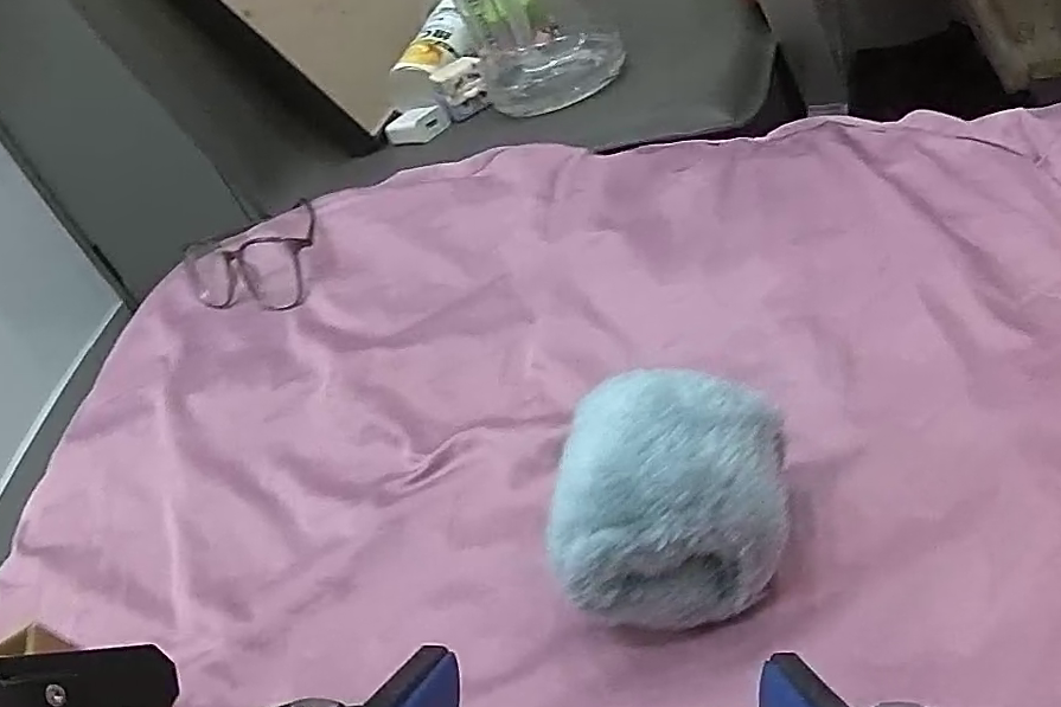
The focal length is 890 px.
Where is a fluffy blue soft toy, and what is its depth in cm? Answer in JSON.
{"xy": [669, 500], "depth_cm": 26.5}
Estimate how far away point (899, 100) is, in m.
0.797
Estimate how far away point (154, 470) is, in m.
0.493
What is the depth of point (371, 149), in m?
0.750
